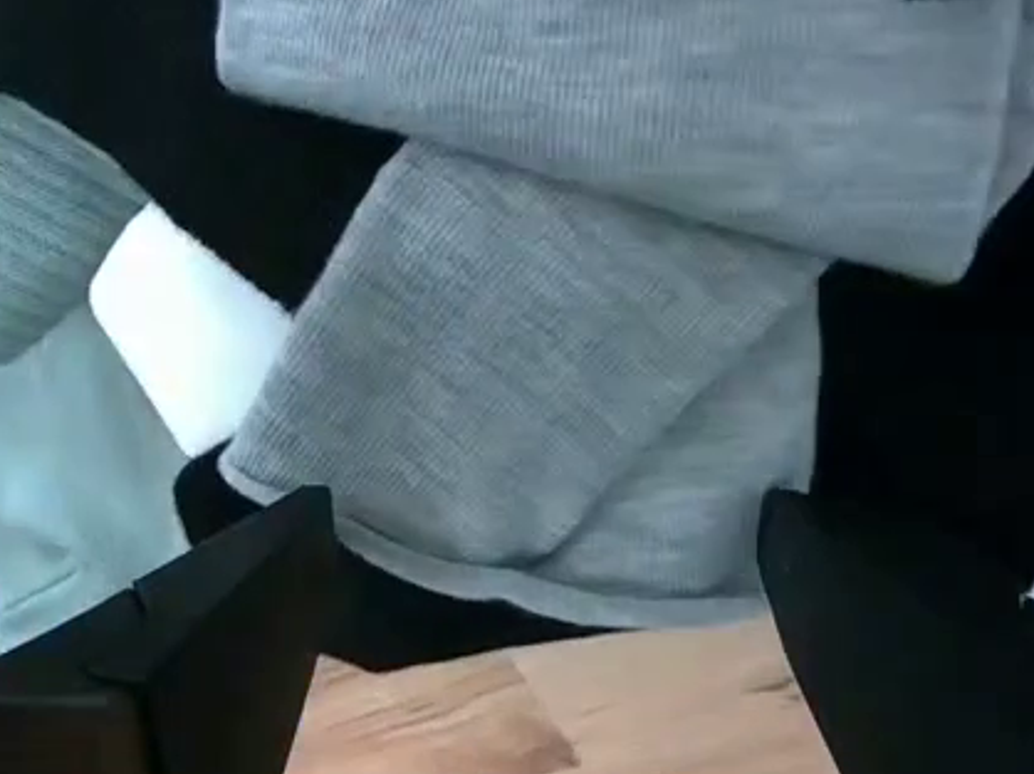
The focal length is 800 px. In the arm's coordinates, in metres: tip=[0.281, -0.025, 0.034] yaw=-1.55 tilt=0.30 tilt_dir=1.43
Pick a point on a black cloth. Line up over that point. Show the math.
Black cloth: pixel (85, 25)
Spot straight below the gripper: (546, 523)
Gap right in the image ≈ -0.065 m
Gap up in the image ≈ 0.067 m
Image right, in the arm's axes = (cos(yaw), sin(yaw)) = (cos(-1.55), sin(-1.55)) = (0.021, -1.000)
Image up, in the arm's axes = (-sin(yaw), cos(yaw)) = (1.000, 0.021)
Move = gap right × image right + gap up × image up = -0.065 × (0.021, -1.000) + 0.067 × (1.000, 0.021) = (0.066, 0.066) m
Target = tip + move = (0.281, -0.025) + (0.066, 0.066) = (0.347, 0.041) m
Distance to move = √(0.066² + 0.066²) = 0.093 m
Lined up to begin with (within 0.02 m)? 0.093 ≥ 0.02, so no
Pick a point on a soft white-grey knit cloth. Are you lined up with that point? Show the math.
Soft white-grey knit cloth: pixel (542, 384)
Spot straight below the gripper: (546, 523)
Gap right in the image ≈ -0.001 m
Gap up in the image ≈ 0.020 m
Image right, in the arm's axes = (cos(yaw), sin(yaw)) = (cos(-1.55), sin(-1.55)) = (0.021, -1.000)
Image up, in the arm's axes = (-sin(yaw), cos(yaw)) = (1.000, 0.021)
Move = gap right × image right + gap up × image up = -0.001 × (0.021, -1.000) + 0.020 × (1.000, 0.021) = (0.020, 0.001) m
Target = tip + move = (0.281, -0.025) + (0.020, 0.001) = (0.301, -0.024) m
Distance to move = √(0.020² + 0.001²) = 0.02002 m
Lined up (within 0.02 m)? 0.02002 ≥ 0.02, so no
